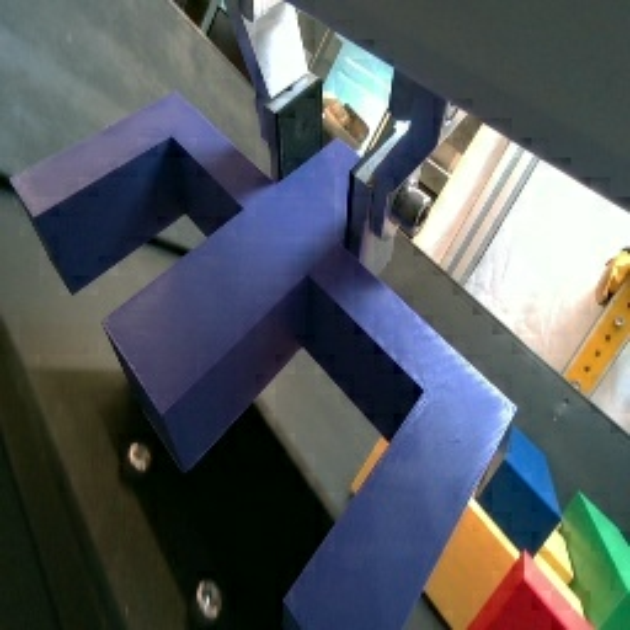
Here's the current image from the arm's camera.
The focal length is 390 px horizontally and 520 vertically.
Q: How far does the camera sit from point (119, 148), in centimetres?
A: Looks like 19.5 cm.
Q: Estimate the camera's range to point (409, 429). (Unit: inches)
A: I'd estimate 5.1 in.
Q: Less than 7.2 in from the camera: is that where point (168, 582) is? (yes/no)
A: yes
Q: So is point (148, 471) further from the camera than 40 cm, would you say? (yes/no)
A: no
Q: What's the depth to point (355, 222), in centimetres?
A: Approximately 16.5 cm.
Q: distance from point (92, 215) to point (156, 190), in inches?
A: Straight line: 1.4 in.
